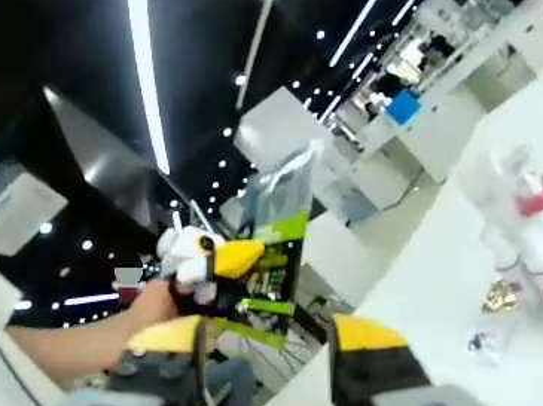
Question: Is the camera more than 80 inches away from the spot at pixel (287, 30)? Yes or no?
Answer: Yes.

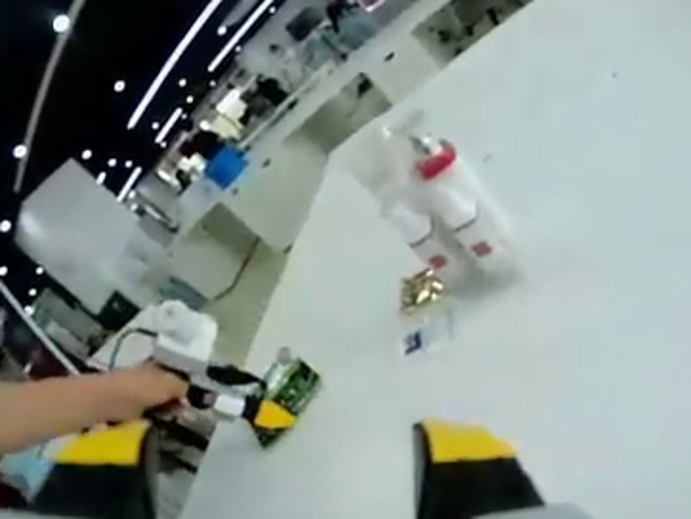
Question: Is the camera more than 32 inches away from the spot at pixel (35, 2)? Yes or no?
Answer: Yes.

